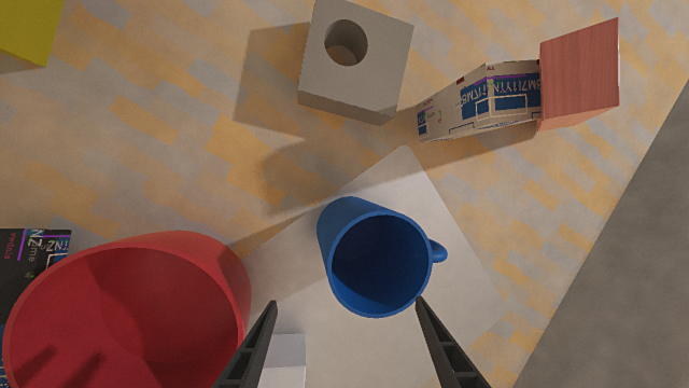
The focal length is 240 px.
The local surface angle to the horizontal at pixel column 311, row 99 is 89°.
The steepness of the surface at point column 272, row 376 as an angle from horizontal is 0°.
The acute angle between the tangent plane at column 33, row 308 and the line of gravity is 2°.
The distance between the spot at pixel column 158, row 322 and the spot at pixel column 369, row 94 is 12.4 inches.
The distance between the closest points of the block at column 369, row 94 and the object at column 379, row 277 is 3.4 inches.
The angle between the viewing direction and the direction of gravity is 11°.
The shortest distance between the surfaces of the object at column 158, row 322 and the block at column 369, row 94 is 6.4 inches.
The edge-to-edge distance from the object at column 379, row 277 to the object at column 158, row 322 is 3.0 inches.
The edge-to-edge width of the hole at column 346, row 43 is 1.6 inches.
